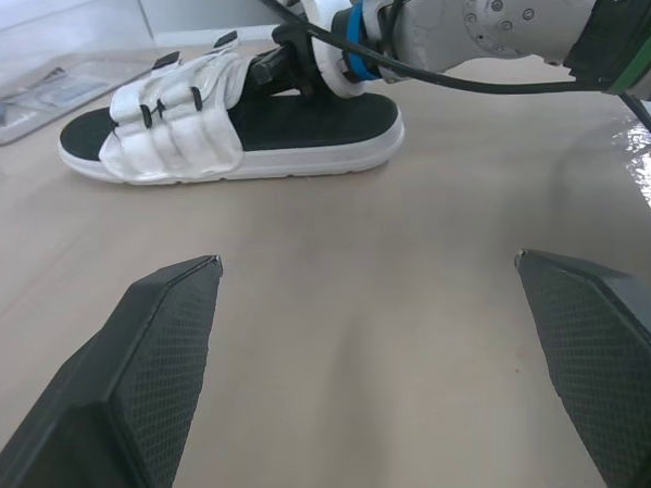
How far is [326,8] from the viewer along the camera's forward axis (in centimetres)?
26.0

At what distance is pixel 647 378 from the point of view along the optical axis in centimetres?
5.9

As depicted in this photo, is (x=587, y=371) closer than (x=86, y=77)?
Yes

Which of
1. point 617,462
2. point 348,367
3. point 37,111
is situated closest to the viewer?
point 617,462

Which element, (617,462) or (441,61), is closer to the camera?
(617,462)

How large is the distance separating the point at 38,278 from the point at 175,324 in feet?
0.75

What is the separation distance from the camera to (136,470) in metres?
0.06

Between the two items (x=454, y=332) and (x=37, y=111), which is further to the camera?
(x=37, y=111)

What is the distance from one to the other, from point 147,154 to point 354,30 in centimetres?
15.3

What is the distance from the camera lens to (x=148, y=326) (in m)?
0.07

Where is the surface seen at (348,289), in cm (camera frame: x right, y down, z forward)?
(1.2, 2.3, 21.4)

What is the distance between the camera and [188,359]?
7.8 centimetres

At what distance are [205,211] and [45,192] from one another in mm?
146

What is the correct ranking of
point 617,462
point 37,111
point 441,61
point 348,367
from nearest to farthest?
1. point 617,462
2. point 348,367
3. point 441,61
4. point 37,111

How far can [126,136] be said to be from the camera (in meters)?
0.28

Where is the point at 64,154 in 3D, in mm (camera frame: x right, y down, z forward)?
(-188, -64, 309)

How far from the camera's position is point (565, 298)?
8.0cm

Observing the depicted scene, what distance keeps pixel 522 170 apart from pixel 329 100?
0.14m

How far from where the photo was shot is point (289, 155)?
0.28 m

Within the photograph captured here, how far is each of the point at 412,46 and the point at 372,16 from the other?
0.03m

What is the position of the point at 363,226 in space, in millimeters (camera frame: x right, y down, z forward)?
(23, -10, 251)

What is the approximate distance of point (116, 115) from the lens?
27.6cm

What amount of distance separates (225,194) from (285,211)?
51mm
